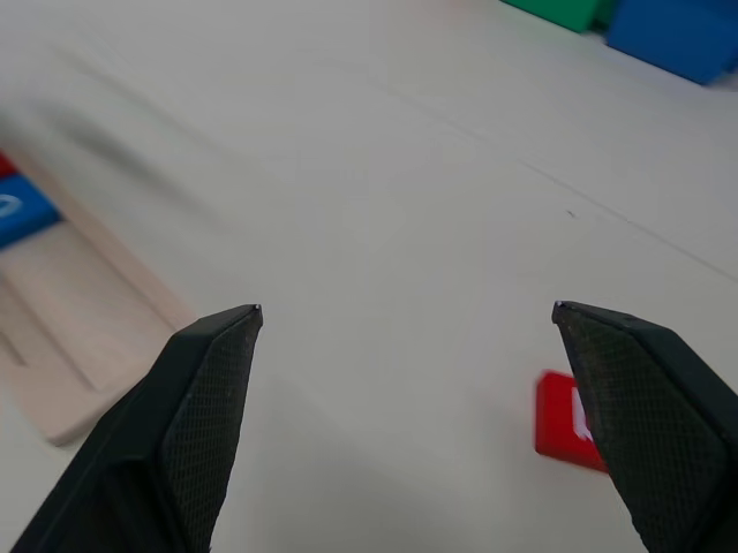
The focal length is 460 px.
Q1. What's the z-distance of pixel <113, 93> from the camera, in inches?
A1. 11.1

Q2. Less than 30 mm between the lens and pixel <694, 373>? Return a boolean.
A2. false

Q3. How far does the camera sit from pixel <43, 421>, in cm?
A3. 15.5

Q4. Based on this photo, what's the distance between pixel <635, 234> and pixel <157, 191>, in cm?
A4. 27.3

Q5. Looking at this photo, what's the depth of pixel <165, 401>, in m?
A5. 0.063

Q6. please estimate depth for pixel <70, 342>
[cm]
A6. 17.6

